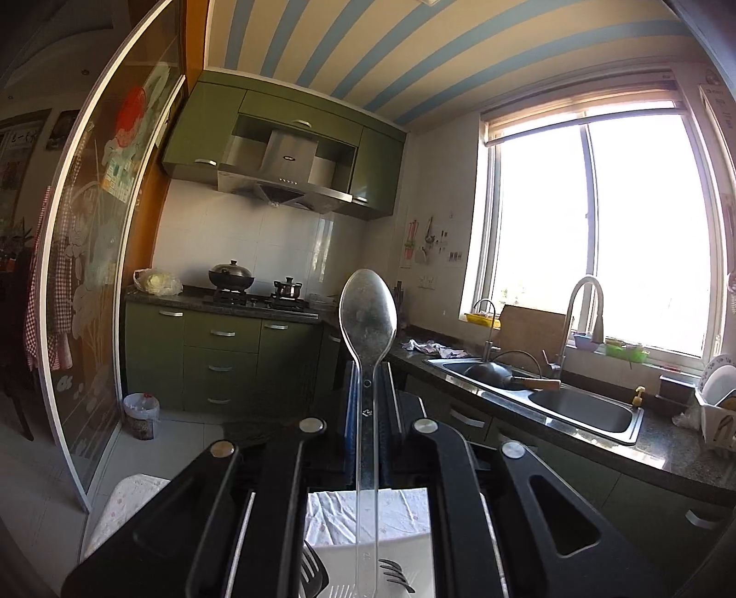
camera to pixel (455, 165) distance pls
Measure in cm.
169.3 cm.
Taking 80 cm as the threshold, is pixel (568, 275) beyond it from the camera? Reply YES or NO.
YES.
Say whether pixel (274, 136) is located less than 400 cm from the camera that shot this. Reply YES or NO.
YES.
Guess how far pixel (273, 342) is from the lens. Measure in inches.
65.3 in.
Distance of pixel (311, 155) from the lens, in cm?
185.7 cm.
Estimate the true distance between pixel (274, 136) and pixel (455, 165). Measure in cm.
127.9 cm.
